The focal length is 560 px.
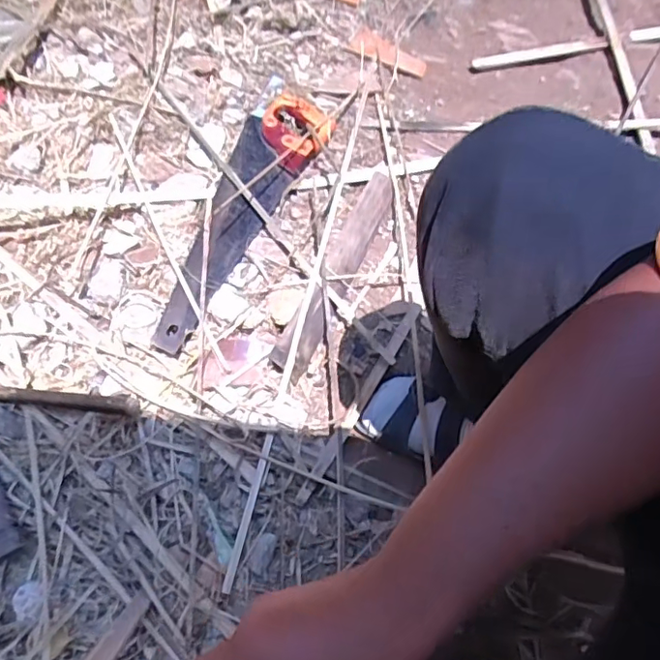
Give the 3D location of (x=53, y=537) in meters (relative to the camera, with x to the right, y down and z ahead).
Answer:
(-0.312, 0.235, 0.635)

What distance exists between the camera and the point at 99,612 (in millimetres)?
617

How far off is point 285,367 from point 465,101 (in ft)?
2.058

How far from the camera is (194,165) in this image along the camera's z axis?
2.949 feet

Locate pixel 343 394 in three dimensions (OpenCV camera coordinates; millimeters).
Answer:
(17, 86, 750)

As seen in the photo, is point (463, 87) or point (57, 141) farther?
point (463, 87)

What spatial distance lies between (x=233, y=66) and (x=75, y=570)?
0.851 metres

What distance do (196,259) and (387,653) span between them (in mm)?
617

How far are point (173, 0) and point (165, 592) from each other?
1036mm

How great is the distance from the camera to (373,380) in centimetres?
73.6

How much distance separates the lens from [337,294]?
0.767 meters

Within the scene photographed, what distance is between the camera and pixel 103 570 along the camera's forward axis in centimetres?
62.2

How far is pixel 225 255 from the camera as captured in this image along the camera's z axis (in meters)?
0.801

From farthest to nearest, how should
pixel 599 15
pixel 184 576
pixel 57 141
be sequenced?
pixel 599 15 > pixel 57 141 > pixel 184 576

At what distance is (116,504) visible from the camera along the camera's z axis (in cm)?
65.9

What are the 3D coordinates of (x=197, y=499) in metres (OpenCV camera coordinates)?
(-0.156, 0.200, 0.662)

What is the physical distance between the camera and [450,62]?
1.067m

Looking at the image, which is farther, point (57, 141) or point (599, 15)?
point (599, 15)

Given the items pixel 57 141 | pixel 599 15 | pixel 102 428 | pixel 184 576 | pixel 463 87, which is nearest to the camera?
pixel 184 576

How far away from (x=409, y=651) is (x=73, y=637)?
0.483 metres

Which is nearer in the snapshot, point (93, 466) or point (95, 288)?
point (93, 466)

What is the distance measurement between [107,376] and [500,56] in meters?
0.882

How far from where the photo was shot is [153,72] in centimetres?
99.0
